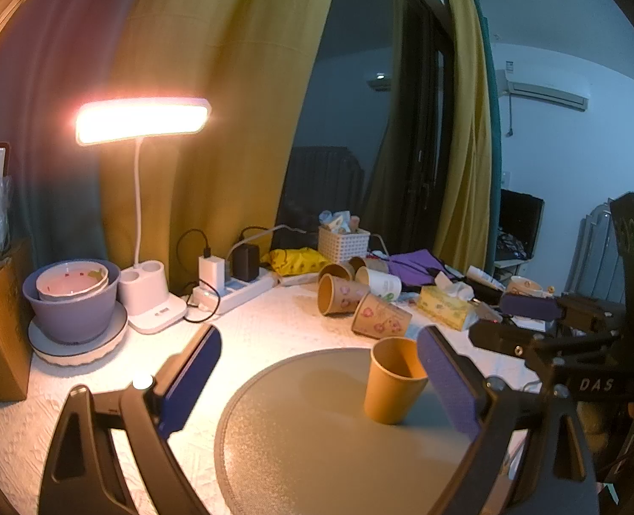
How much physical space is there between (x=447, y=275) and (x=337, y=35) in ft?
3.81

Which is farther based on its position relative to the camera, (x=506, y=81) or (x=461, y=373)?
(x=506, y=81)

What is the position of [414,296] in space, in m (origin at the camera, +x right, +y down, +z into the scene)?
(0.222, 0.089, 0.560)

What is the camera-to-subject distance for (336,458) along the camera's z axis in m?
0.19

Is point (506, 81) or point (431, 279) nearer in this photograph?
point (431, 279)

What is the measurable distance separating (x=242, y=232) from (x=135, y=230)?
0.21m

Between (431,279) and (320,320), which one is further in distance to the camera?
(431,279)

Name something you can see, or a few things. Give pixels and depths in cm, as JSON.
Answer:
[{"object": "mat", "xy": [318, 442], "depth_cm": 20.4}, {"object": "cup", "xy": [395, 380], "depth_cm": 20.3}]

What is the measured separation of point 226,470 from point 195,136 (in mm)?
457

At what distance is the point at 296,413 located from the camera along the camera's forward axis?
0.780ft

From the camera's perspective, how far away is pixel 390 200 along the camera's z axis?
1257mm

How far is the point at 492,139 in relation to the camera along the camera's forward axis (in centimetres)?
101.4

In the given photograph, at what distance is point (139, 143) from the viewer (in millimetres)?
221

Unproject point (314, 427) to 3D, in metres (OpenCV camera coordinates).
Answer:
(-0.002, 0.171, 0.223)

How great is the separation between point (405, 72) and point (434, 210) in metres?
0.76

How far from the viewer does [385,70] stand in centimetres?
112.3

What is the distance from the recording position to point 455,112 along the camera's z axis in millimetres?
978

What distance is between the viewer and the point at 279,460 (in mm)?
177
